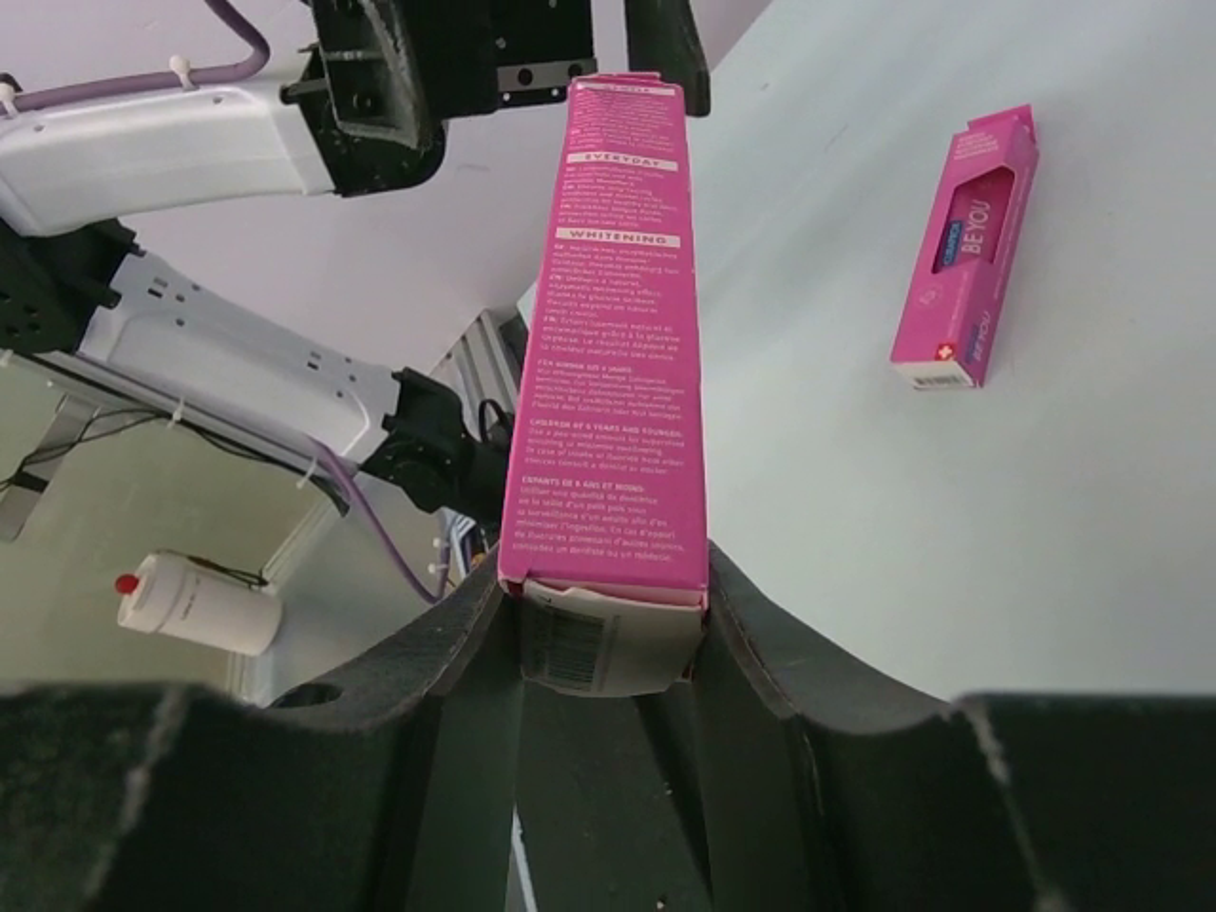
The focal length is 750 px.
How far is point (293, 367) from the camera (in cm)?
51.2
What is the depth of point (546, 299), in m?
0.148
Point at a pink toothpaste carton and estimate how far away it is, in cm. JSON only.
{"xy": [605, 546], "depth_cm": 11.5}
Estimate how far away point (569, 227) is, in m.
0.162
